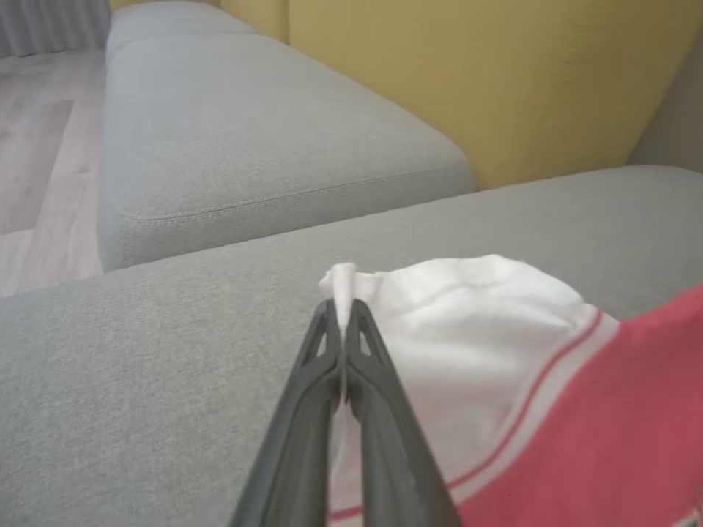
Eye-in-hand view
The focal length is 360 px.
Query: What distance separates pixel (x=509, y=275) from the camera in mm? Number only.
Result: 160
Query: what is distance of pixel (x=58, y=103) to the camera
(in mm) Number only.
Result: 1676
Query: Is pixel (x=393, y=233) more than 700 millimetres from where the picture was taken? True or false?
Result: false
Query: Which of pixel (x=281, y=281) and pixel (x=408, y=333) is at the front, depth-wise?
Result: pixel (x=408, y=333)
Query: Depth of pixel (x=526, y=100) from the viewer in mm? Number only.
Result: 555
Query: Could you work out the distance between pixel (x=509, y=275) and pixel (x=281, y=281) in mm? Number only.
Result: 166
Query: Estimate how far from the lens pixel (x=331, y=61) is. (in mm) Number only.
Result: 1068
